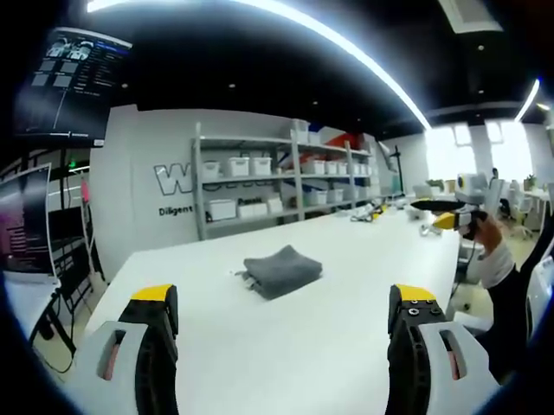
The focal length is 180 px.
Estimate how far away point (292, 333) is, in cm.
28.0
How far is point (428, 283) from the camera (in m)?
0.324
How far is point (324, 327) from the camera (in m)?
0.285
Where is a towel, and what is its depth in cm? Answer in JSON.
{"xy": [281, 270], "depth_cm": 46.5}
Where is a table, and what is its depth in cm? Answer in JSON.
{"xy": [346, 346], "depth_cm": 22.3}
